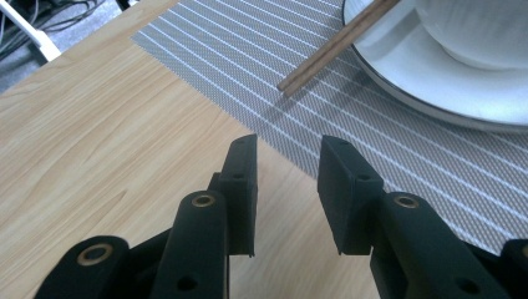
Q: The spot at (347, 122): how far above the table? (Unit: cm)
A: Approx. 0.0cm
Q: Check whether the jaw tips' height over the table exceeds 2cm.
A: Yes
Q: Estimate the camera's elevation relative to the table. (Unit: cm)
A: Approx. 15.5cm
